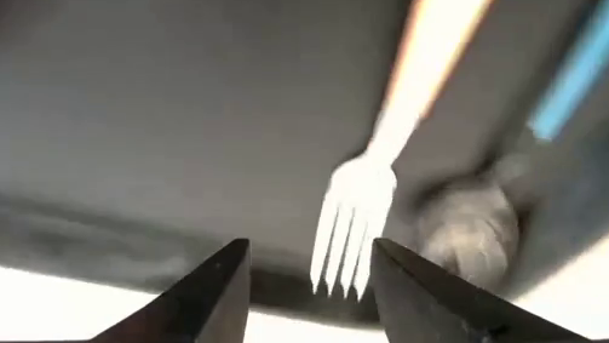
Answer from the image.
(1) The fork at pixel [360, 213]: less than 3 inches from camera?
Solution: no
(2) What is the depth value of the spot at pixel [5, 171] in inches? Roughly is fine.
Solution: 6
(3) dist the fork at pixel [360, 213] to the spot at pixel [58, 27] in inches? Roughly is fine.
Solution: 5
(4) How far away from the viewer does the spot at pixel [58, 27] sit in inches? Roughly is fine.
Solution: 4
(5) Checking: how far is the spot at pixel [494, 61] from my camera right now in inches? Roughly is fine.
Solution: 4
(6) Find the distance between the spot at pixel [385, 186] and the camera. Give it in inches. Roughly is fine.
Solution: 6
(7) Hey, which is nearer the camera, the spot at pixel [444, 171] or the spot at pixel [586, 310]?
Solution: spot at pixel [444, 171]
